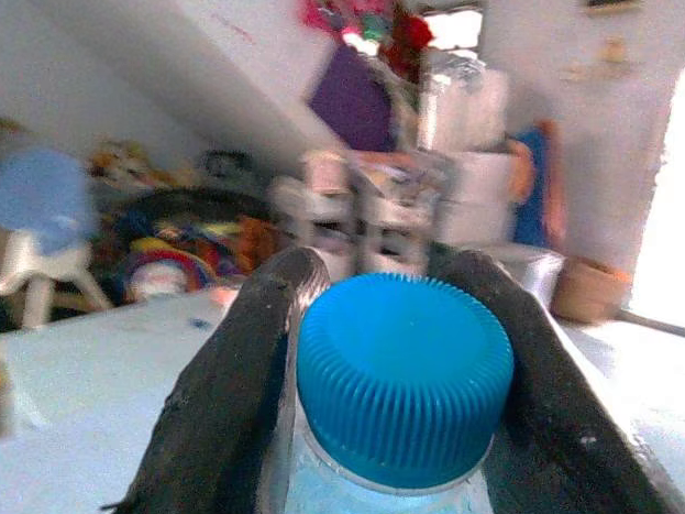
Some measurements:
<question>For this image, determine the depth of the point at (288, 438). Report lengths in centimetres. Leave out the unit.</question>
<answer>6.7</answer>
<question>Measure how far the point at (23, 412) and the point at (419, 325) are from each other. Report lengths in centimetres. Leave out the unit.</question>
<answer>97.1</answer>
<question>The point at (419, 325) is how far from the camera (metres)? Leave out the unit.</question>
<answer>0.067</answer>
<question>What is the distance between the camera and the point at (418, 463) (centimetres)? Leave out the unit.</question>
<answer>6.1</answer>
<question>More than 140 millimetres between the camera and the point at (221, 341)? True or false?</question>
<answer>False</answer>
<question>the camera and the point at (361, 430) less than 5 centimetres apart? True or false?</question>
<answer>False</answer>
